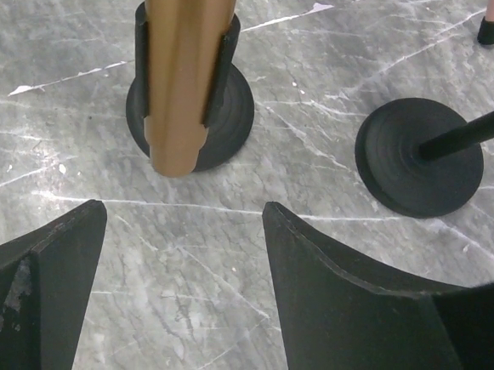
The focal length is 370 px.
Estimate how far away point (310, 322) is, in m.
0.089
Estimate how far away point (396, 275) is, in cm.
7.6
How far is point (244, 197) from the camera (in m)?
0.322
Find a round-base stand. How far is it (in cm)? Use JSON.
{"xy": [423, 189], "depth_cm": 31.3}
